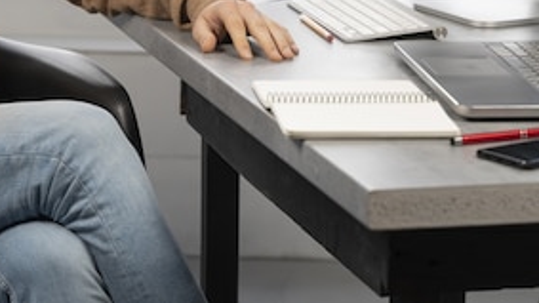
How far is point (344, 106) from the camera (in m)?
3.012
